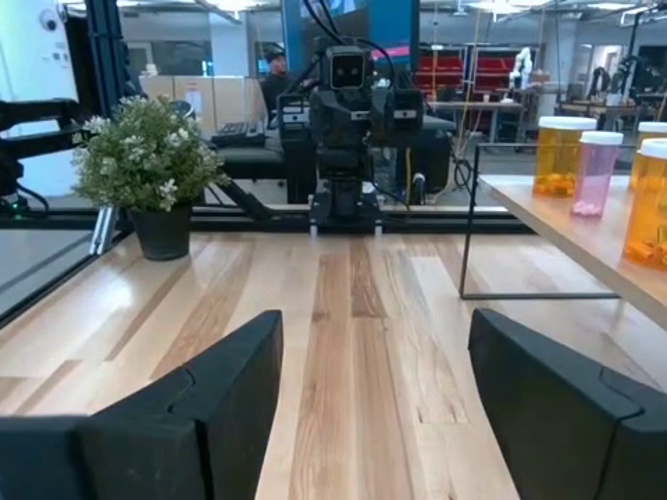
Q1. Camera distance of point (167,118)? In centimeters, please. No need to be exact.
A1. Estimated at 57cm.

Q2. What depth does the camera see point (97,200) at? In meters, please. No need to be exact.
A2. Its depth is about 0.57m.

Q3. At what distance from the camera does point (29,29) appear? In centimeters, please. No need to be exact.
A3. It's roughly 304cm from the lens.

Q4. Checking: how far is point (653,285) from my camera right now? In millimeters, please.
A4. It's roughly 227mm from the lens.

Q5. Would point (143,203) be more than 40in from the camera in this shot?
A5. No.

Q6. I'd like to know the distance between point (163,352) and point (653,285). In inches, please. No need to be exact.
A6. It's about 15in.

